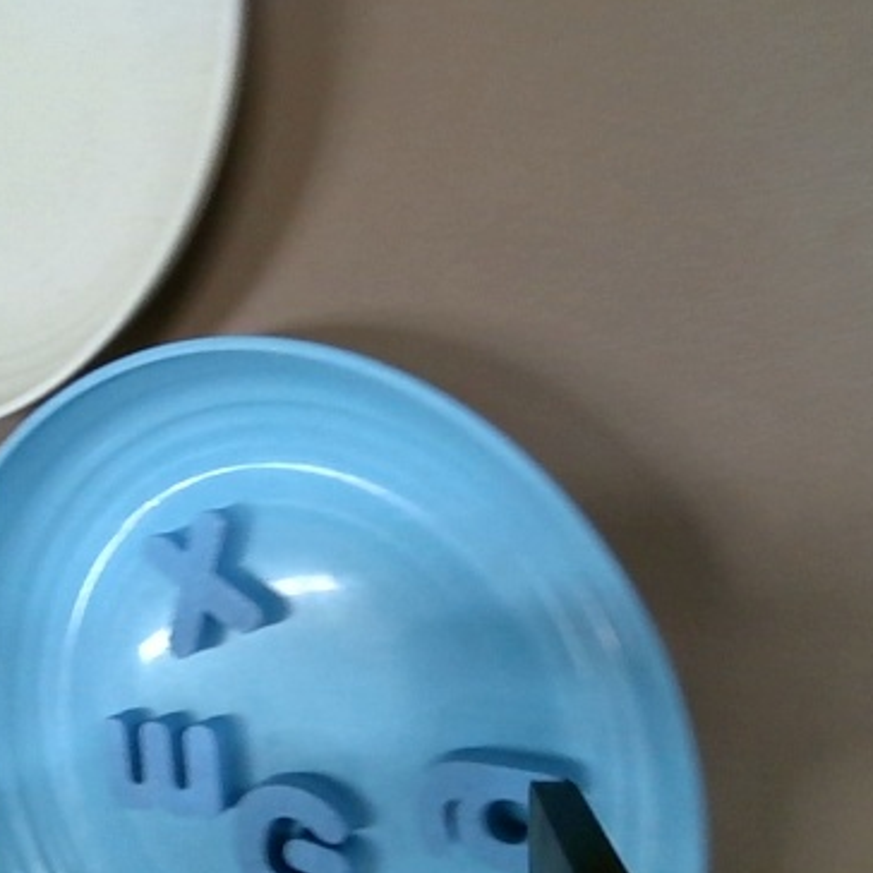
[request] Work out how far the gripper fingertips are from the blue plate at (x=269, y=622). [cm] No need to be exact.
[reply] 7 cm
